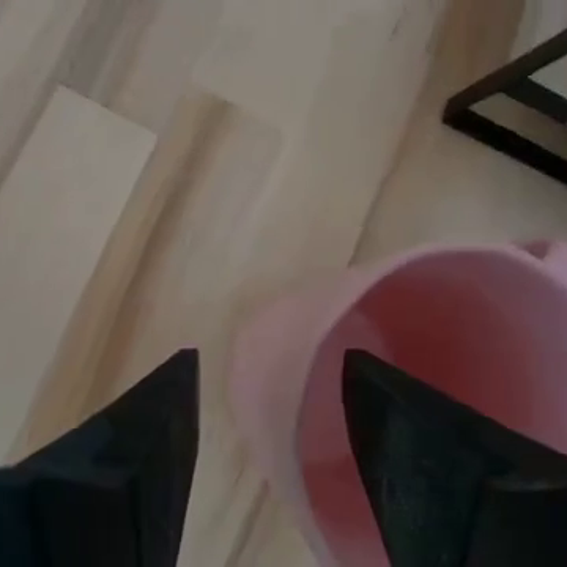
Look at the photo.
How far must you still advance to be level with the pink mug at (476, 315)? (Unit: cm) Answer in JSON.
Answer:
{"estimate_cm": 4.3}
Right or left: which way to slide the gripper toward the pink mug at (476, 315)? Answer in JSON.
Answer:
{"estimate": "right"}
